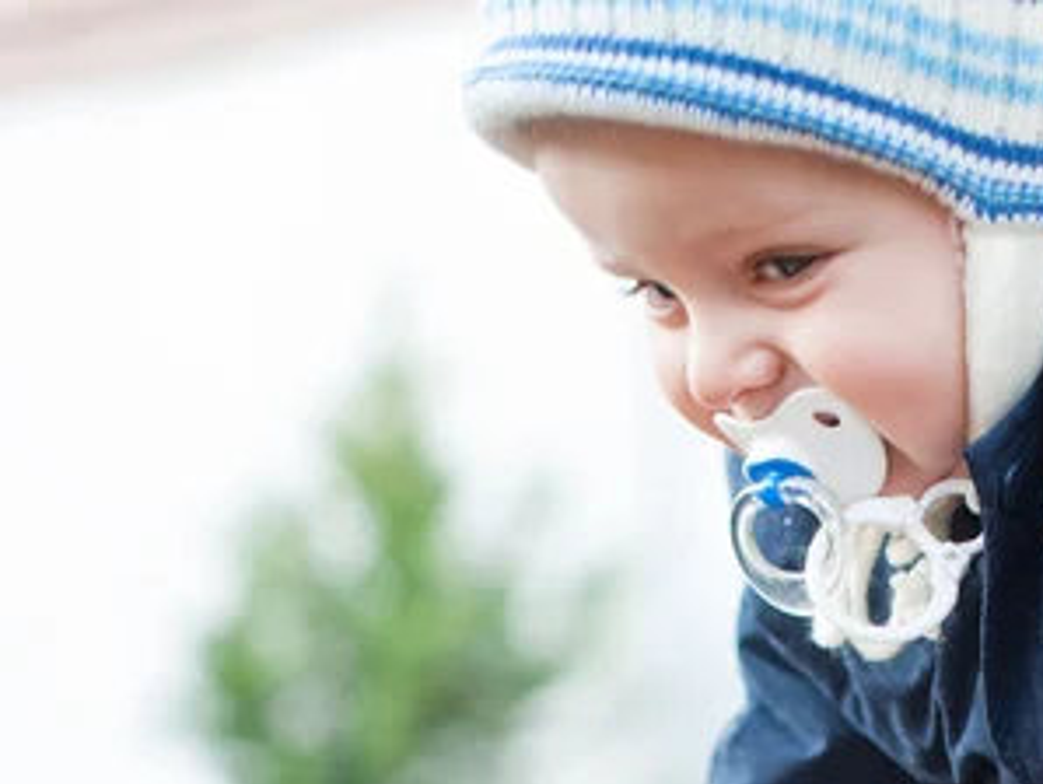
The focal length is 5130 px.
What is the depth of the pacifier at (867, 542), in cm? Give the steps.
Opposite edges: (834, 396), (834, 650)
True span: about 4.7 cm
Span in the image = 650 - 396 = 254 px
Depth = focal length * true span / span in the image = 5130 * 4.7 / 254 = 94.9 cm
